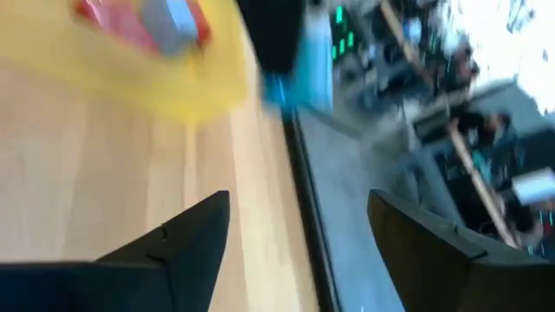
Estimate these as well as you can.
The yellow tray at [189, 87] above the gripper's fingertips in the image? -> Yes.
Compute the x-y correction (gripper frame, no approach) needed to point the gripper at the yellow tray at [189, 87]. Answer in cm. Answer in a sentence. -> The gripper should go 8.2 cm to the left and 2.7 cm up.
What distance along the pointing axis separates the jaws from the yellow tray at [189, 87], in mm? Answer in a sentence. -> The fingertips would come level with the yellow tray at [189, 87] after a forward move of 140 mm.
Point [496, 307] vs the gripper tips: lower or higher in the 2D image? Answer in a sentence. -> In the 2D image, point [496, 307] appears lower than the gripper tips.
